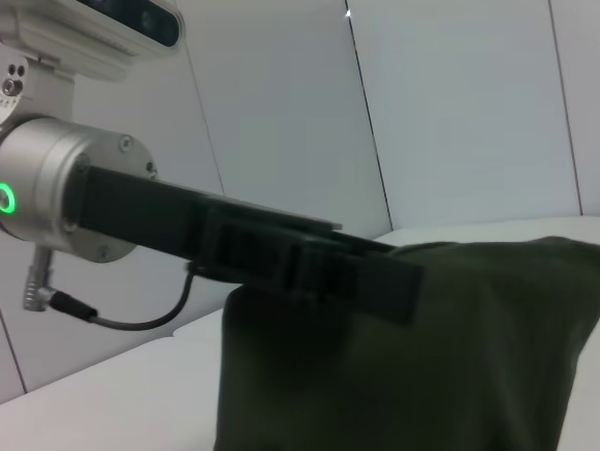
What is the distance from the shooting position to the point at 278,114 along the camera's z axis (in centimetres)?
114.2

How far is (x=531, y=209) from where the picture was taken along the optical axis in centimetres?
108.9

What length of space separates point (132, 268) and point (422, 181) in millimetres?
594

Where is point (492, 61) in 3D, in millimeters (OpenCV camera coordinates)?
(327, -279, 1071)

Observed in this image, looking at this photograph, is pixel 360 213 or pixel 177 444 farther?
pixel 360 213

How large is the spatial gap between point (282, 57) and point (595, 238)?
24.29 inches

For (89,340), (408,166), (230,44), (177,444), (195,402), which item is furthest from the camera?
(408,166)

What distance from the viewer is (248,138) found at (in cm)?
109.7

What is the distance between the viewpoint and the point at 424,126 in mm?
1202

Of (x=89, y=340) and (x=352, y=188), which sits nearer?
(x=89, y=340)

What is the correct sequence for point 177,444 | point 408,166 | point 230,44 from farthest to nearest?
1. point 408,166
2. point 230,44
3. point 177,444

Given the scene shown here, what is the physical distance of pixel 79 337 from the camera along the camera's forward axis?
88.4cm

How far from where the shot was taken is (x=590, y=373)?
50.1cm

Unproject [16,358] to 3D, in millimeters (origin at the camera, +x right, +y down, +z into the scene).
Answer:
(-369, 173, 827)

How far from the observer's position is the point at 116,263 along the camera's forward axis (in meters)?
0.93

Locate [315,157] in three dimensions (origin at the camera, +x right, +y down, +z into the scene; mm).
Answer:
(30, -130, 1197)

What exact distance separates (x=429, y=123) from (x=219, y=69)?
40.8cm

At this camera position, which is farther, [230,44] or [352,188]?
[352,188]

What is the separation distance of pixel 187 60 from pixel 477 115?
0.51 metres

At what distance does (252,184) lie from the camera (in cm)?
109.9

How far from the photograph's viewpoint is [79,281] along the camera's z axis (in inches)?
35.00

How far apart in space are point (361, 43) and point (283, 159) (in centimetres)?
30.9

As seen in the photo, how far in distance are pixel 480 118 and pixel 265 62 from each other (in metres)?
0.40
